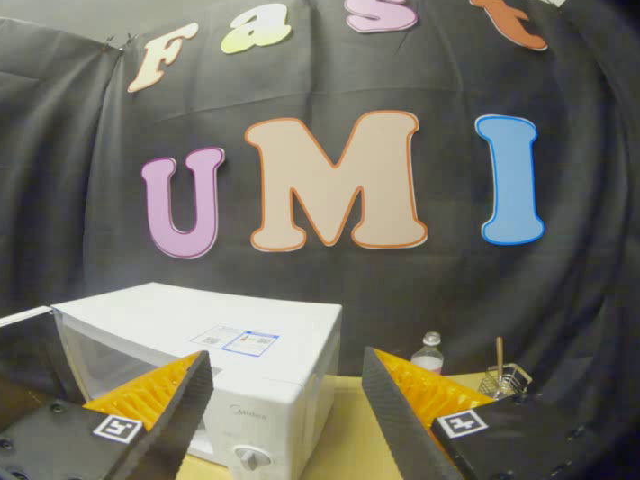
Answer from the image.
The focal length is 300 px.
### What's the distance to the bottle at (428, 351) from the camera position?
432 mm

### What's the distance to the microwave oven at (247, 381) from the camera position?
221 mm

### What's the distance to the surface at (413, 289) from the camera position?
540 mm

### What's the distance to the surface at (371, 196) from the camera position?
547 mm

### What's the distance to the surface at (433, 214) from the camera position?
521 mm

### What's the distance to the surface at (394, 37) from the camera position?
510 mm

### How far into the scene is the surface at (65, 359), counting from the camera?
279 mm

